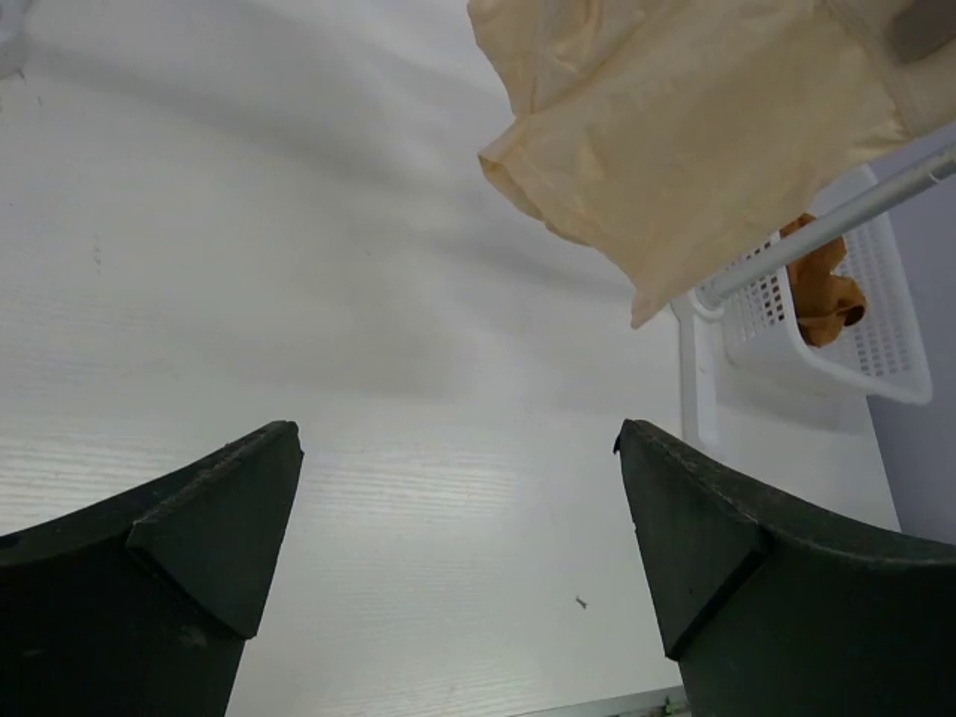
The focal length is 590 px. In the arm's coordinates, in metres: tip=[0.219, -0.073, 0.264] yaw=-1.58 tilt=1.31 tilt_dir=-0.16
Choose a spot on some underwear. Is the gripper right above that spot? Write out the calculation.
Underwear: pixel (702, 120)
Where the gripper would land: (264, 532)
Gap right in the image ≈ 0.143 m
Gap up in the image ≈ 0.183 m
Image right, in the arm's axes = (cos(yaw), sin(yaw)) = (cos(-1.58), sin(-1.58)) = (-0.009, -1.000)
Image up, in the arm's axes = (-sin(yaw), cos(yaw)) = (1.000, -0.009)
Move = gap right × image right + gap up × image up = 0.143 × (-0.009, -1.000) + 0.183 × (1.000, -0.009) = (0.182, -0.145) m
Goal = tip + move = (0.219, -0.073) + (0.182, -0.145) = (0.401, -0.218) m
Distance to move = √(0.182² + (-0.145)²) = 0.233 m
Lined up (within 0.02 m)? 0.233 ≥ 0.02, so no
